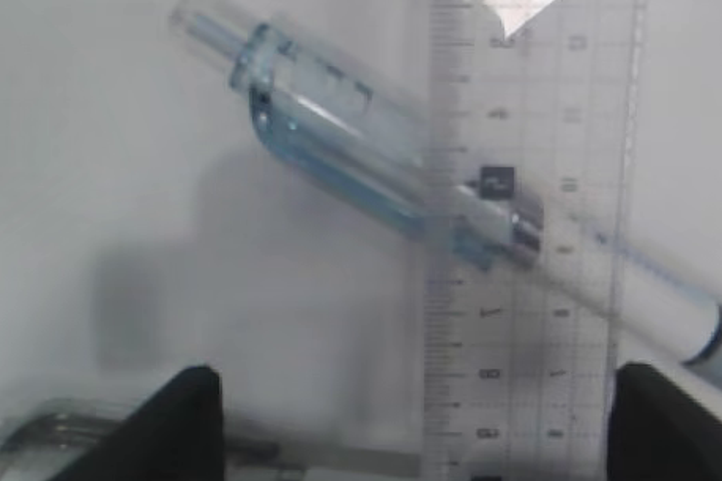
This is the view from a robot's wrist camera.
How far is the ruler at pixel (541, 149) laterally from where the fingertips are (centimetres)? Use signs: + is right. +1.8
